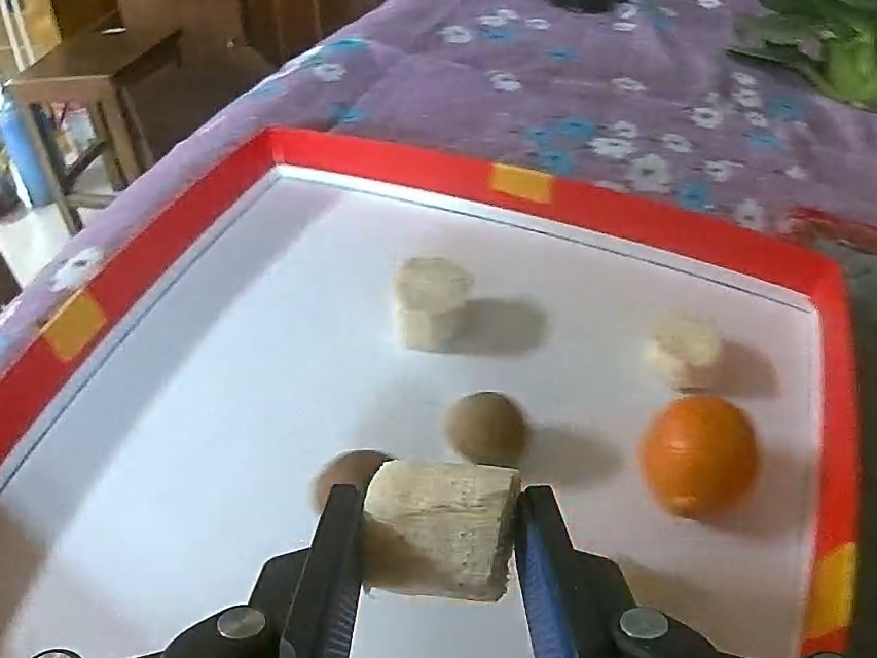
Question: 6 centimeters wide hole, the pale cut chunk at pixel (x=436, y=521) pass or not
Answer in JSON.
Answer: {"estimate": true}

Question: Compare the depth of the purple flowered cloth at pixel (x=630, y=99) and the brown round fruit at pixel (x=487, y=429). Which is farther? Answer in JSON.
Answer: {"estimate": "purple flowered cloth"}

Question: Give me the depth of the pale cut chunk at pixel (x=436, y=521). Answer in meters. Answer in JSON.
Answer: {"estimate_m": 0.109}

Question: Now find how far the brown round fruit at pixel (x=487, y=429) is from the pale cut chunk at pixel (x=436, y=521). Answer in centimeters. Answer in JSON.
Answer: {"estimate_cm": 6.9}

